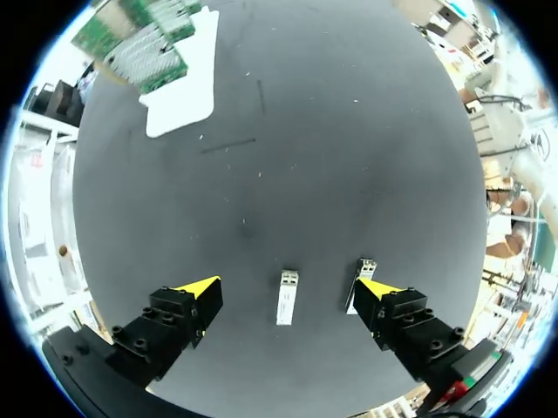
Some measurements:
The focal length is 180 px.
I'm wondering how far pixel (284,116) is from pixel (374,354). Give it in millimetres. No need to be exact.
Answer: 288 millimetres
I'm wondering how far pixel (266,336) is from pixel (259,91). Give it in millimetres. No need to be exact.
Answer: 244 millimetres
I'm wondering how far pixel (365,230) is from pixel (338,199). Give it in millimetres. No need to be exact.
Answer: 38 millimetres
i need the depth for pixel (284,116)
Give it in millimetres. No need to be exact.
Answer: 151 millimetres
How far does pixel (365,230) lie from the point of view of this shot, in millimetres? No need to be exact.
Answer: 156 millimetres
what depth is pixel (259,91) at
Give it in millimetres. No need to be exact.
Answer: 149 millimetres
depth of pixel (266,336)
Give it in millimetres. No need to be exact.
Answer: 154 millimetres
